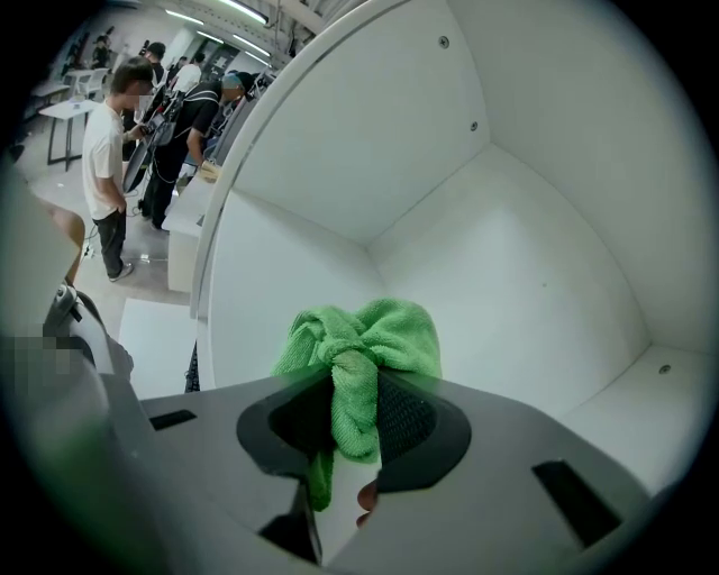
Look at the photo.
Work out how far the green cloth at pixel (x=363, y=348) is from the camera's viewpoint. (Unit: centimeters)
9.6
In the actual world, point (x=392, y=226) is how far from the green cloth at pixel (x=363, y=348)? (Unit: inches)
10.1
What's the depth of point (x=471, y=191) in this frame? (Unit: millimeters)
217
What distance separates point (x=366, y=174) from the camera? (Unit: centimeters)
20.1
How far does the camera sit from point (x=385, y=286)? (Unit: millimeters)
291
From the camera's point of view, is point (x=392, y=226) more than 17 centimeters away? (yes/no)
Yes
